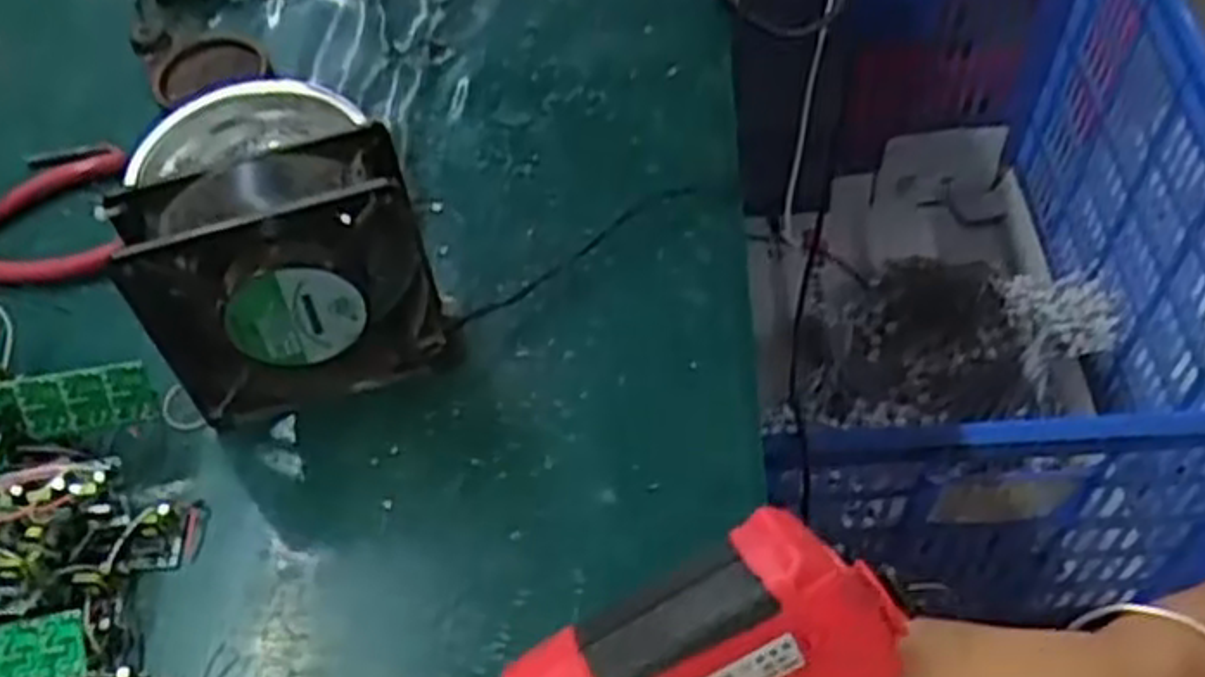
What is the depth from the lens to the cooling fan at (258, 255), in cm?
48.4
